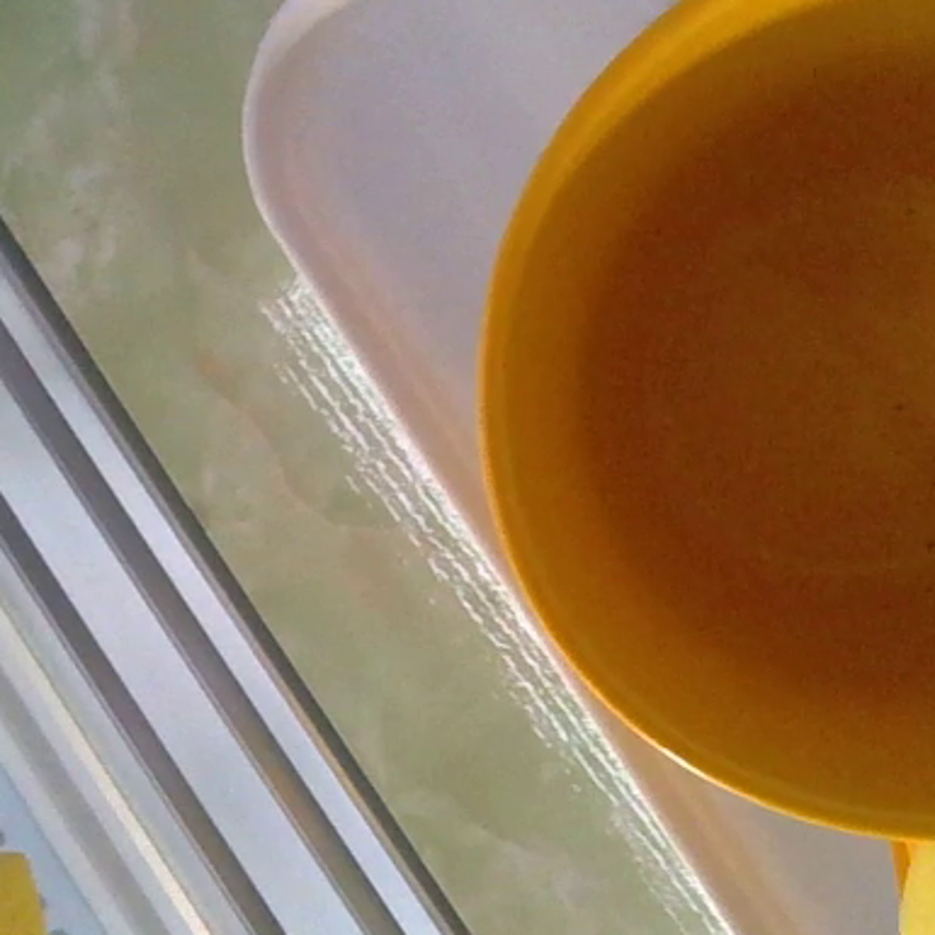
Operator: What's the forward offset of the yellow cup at (x=853, y=382) from the fingertips along the tool axis? A rough figure will do.
Robot: 8cm
Operator: My fingers need to get to the white tray at (x=428, y=59). Left or right, up or down, forward or back, by how much each? A rough figure will do.
Robot: Left 1cm, up 8cm and forward 14cm
Operator: How far is the yellow cup at (x=853, y=382) displaced sideways from the gripper fingers? A rough figure will do.
Robot: Right 6cm
